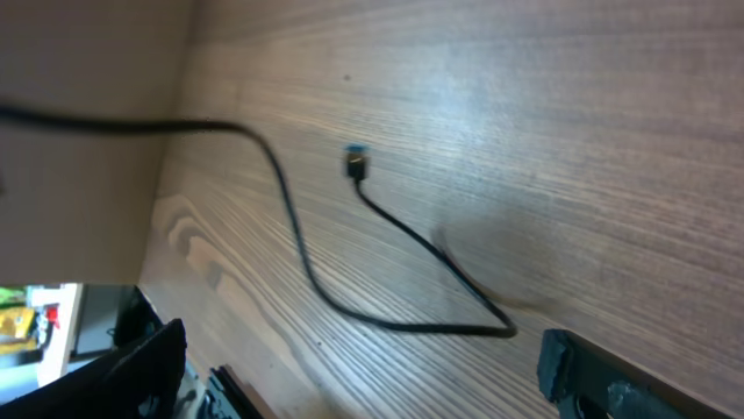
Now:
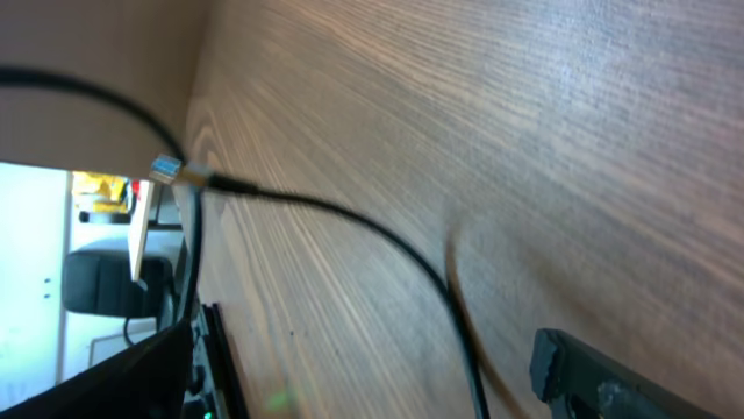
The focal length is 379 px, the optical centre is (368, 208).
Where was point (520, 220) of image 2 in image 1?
[466, 201]
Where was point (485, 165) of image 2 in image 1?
[441, 179]
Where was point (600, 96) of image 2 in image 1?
[487, 134]
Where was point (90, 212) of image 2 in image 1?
out of view
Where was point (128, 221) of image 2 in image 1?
[39, 358]
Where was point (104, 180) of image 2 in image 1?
[7, 317]
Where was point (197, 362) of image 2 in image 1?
[222, 414]
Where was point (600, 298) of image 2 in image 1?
[512, 223]
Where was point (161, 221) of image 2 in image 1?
[80, 351]
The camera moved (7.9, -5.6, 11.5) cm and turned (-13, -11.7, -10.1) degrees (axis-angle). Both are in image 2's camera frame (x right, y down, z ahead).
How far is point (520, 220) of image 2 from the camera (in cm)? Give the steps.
In image 1: (466, 201)
Lens distortion: small
Corrected for the turn = (466, 201) rotated by (13, 11.7, 10.1) degrees = (566, 136)
Parallax in y = 136 - 220 = -84 px
Pixels from centre = 136 - 208 = -72 px
Depth = (focal length * move down - pixels from centre * move ahead) / parallax = (379 * (-5.6) - (-72) * 11.5) / (-84) = (-2122.4 - (-828)) / (-84) = -1294.4 / (-84) = 15.4 cm
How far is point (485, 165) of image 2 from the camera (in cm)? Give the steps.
In image 1: (441, 179)
Lens distortion: small
Corrected for the turn = (441, 179) rotated by (13, 11.7, 10.1) degrees = (543, 107)
Parallax in x = 543 - 485 = 58 px
Pixels from centre = 543 - 368 = 175 px
Depth = (focal length * move right - pixels from centre * move ahead) / parallax = (379 * 7.9 - 175 * 11.5) / 58 = (2994.1 - 2012.5) / 58 = 981.6 / 58 = 16.9 cm
